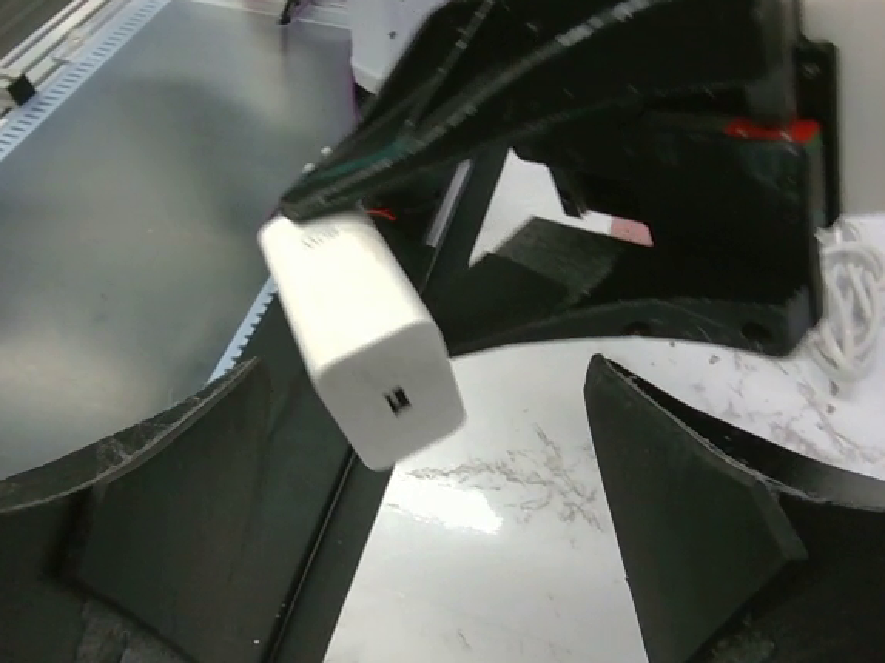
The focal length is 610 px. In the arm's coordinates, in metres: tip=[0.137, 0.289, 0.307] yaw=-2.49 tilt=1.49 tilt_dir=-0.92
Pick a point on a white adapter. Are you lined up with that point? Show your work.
White adapter: pixel (370, 344)
Going straight down, the gripper lands at: (427, 380)
Error right in the image ≈ -0.013 m
Error up in the image ≈ 0.000 m
Image right, in the arm's axes = (cos(yaw), sin(yaw)) = (cos(-2.49), sin(-2.49)) = (-0.795, -0.606)
Image up, in the arm's axes = (-sin(yaw), cos(yaw)) = (0.606, -0.795)
Move = error right × image right + error up × image up = -0.013 × (-0.795, -0.606) + 0.000 × (0.606, -0.795) = (0.010, 0.008) m
New position = tip + move = (0.137, 0.289) + (0.010, 0.008) = (0.147, 0.297) m
Length of the move = √(0.010² + 0.008²) = 0.013 m
Lined up (within 0.02 m)? 0.013 < 0.02, so yes
